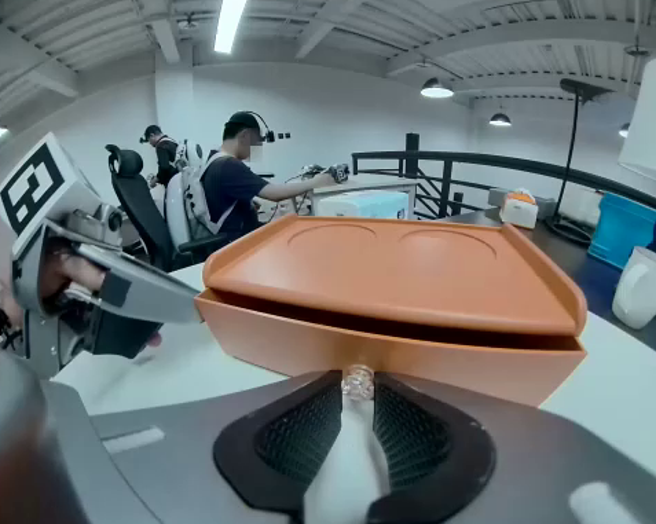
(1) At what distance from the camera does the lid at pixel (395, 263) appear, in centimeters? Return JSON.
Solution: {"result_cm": 13}
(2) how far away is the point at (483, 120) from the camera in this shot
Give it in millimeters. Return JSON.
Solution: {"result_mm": 3706}
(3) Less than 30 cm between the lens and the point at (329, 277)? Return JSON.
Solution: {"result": true}
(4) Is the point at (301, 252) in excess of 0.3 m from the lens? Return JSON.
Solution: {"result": false}
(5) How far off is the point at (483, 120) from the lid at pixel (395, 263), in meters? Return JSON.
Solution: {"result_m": 6.20}
